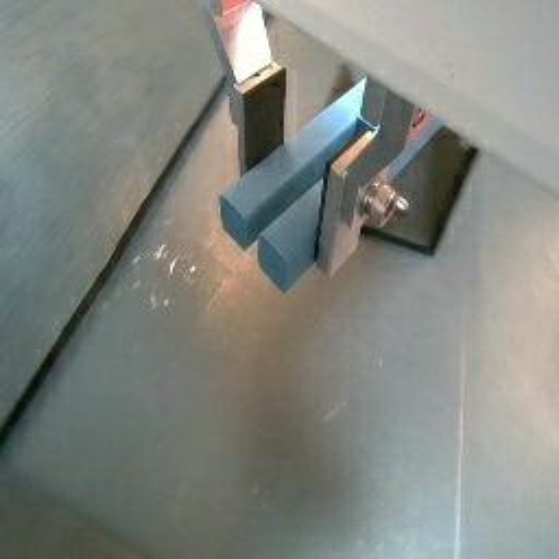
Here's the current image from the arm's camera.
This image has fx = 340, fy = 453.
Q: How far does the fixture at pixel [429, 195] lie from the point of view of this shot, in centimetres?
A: Approximately 28.0 centimetres
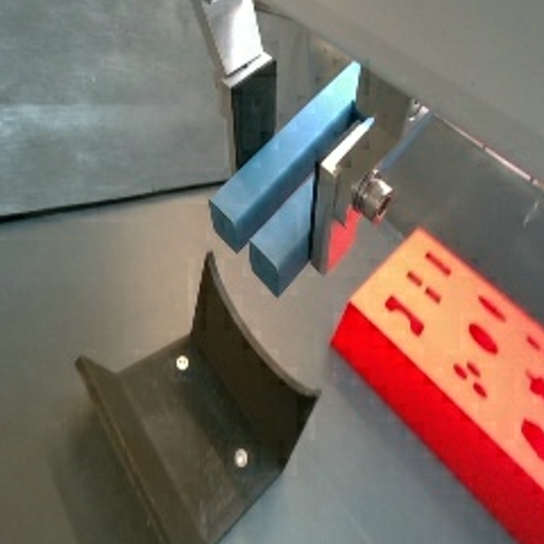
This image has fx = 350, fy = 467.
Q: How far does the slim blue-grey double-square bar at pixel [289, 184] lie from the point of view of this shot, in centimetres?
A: Approximately 13.7 centimetres
